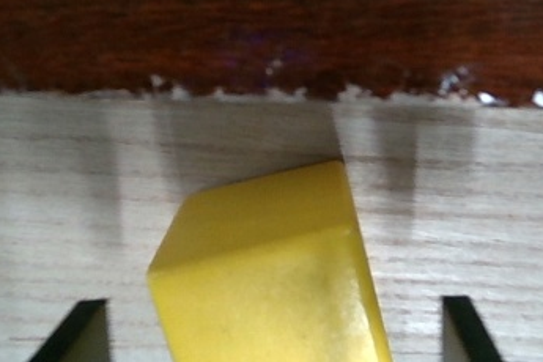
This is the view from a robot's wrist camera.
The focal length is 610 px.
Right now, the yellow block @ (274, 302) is 3.4 centimeters from the gripper tips.
